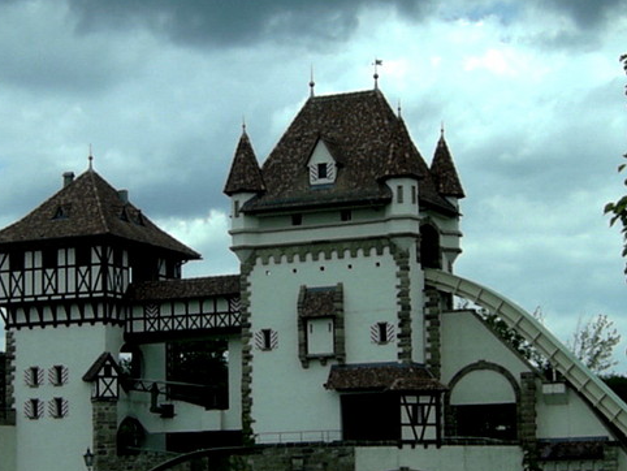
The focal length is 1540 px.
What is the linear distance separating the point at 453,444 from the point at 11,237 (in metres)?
20.9

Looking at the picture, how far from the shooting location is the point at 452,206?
198ft

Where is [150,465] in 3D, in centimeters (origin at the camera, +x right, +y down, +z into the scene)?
(-610, 858, 5726)

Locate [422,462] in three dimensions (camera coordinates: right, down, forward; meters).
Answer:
(3.61, 7.56, 51.35)

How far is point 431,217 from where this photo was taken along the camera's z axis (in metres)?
58.2

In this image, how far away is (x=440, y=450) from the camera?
51307 mm

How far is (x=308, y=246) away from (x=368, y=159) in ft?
12.7

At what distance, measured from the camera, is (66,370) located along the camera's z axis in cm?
5988

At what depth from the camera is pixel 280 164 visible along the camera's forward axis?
58.1m

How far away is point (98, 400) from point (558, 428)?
58.7ft

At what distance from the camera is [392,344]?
54195 millimetres

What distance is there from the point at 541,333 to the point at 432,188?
30.9ft

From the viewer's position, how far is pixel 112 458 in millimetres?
57860

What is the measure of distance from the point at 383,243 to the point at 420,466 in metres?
8.33

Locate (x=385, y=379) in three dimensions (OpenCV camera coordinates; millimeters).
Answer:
(2485, 4958, 53153)

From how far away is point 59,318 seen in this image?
6056 centimetres

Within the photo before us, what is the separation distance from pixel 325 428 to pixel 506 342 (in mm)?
7088

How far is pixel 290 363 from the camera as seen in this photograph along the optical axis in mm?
55506
